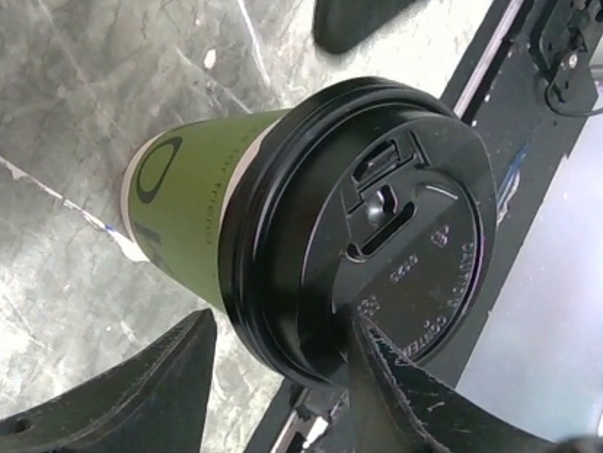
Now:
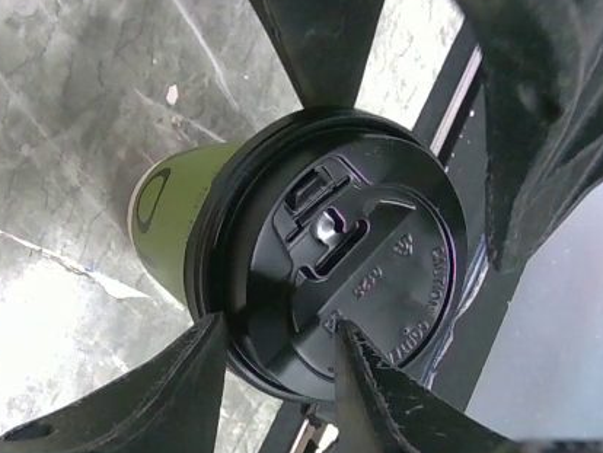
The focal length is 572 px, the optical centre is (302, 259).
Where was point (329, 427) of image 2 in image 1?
[319, 420]
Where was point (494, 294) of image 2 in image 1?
[481, 302]
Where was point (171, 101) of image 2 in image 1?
[208, 65]
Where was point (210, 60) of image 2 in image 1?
[249, 30]
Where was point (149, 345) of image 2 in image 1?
[157, 316]
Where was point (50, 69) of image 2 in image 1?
[96, 12]
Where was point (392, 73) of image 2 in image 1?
[409, 73]
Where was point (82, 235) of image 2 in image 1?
[106, 189]
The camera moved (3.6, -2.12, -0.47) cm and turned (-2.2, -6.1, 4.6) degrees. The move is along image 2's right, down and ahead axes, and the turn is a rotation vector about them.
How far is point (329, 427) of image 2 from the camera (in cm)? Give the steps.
In image 1: (319, 420)
Lens distortion: small
With the camera's turn undone = (319, 420) rotated by (2.2, 6.1, -4.6) degrees = (392, 394)
Shift in x = 392 - 329 = 63 px
Pixels from centre = 392 - 302 = 90 px
Depth = (focal length * move right - pixels from centre * move ahead) / shift = (572 * 3.6 - 90 * (-0.47)) / 63 = (2059.2 - (-42.3)) / 63 = 2101.5 / 63 = 33.4 cm
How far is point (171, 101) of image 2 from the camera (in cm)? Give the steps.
In image 1: (208, 65)
Lens distortion: small
With the camera's turn undone = (208, 65) rotated by (2.2, 6.1, -4.6) degrees = (253, 49)
Shift in x = 253 - 171 = 82 px
Pixels from centre = 253 - 302 = -49 px
Depth = (focal length * move right - pixels from centre * move ahead) / shift = (572 * 3.6 - (-49) * (-0.47)) / 82 = (2059.2 - 23.03) / 82 = 2036.17 / 82 = 24.8 cm
